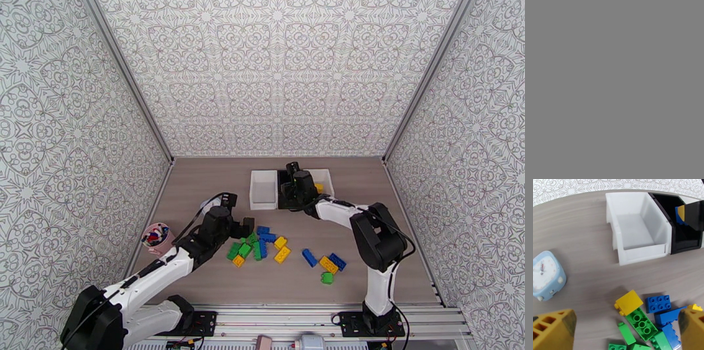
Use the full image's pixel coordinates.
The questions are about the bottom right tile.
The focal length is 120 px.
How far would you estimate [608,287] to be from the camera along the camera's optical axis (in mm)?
237

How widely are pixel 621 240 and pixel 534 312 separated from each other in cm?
25.1

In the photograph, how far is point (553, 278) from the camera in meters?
0.186

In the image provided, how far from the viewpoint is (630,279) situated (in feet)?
0.813

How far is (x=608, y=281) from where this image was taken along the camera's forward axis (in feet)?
0.797

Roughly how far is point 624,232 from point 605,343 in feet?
0.876

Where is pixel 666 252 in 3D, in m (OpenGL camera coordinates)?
(0.105, 0.025, -0.244)

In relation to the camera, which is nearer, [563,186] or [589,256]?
[589,256]

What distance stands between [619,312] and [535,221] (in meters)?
0.395

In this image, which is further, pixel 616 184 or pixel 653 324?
pixel 616 184

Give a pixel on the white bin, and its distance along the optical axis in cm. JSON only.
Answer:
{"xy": [644, 253], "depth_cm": 23.4}

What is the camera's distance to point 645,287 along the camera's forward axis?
24.2 cm

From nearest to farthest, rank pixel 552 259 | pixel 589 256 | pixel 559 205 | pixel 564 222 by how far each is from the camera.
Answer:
pixel 552 259 < pixel 589 256 < pixel 564 222 < pixel 559 205

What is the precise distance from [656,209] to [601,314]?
10.25 inches

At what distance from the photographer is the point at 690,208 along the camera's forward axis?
0.171m

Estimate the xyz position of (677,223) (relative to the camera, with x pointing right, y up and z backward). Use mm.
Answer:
(193, 134, -335)

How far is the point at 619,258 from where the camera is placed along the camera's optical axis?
0.224 meters

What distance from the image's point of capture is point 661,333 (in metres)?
0.172
